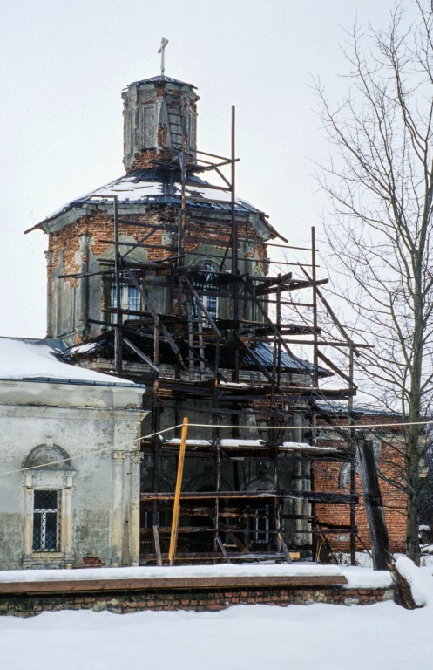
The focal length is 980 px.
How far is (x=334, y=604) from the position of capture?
12.1 m

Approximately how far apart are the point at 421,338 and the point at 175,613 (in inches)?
279

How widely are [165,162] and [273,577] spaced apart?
17783mm

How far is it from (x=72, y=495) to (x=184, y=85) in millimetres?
15579

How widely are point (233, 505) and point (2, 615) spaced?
46.2 feet

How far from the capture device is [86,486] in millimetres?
19797

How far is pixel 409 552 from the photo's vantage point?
54.0ft

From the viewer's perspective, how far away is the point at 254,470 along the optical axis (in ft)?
83.4

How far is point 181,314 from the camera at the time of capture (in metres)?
24.2

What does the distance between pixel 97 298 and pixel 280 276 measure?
519 centimetres

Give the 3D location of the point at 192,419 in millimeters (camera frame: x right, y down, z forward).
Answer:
(-613, 2113, 24562)

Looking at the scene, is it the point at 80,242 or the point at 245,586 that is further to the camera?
the point at 80,242

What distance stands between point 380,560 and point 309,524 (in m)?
12.6

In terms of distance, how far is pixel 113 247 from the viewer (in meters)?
27.0

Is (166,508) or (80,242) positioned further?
(80,242)

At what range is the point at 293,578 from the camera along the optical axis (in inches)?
469

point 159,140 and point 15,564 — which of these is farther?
point 159,140

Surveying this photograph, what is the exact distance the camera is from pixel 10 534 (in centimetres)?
1894

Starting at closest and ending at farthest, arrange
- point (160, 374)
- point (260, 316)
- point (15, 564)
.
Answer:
point (15, 564) → point (160, 374) → point (260, 316)

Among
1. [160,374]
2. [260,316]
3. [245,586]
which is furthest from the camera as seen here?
[260,316]

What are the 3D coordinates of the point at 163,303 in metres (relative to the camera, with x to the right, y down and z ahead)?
(-1.43, -0.86, 26.36)

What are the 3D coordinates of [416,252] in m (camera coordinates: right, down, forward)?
(3.41, -1.40, 16.66)

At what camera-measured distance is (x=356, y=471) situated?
2705cm
